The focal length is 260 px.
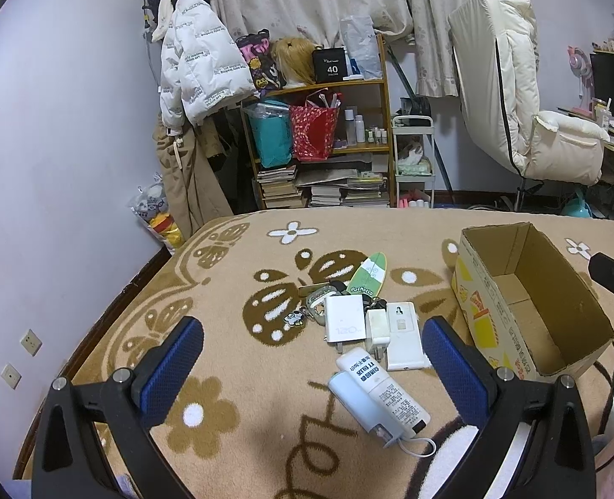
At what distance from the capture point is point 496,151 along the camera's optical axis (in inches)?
29.75

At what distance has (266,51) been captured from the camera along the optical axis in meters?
0.957

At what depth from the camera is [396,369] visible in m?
0.295

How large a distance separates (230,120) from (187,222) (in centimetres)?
58.8

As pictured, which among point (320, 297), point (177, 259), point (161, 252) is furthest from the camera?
point (161, 252)

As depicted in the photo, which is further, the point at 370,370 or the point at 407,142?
the point at 407,142

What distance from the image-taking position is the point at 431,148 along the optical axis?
4.317ft

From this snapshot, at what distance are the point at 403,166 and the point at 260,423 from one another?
3.903ft

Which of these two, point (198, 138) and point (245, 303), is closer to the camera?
point (245, 303)

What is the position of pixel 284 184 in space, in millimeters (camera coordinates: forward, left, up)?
(1287, 115, 325)

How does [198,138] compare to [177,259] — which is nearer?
[177,259]

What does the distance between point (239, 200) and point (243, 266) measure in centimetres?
99.5

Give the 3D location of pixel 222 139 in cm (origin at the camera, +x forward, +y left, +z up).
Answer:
(124.5, 44.9, 57.7)

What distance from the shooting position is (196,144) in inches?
44.09

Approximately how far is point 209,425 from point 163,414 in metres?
0.269

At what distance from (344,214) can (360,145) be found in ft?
2.364

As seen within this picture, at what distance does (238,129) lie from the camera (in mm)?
1256

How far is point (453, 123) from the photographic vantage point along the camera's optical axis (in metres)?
1.185

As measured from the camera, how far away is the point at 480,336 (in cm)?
27.2

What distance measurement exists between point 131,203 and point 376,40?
1.411m

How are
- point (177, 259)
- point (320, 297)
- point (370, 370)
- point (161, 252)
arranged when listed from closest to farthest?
point (370, 370)
point (320, 297)
point (177, 259)
point (161, 252)

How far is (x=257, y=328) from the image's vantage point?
0.387 metres

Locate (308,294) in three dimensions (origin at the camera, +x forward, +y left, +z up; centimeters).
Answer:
(42.3, -0.3, -7.3)
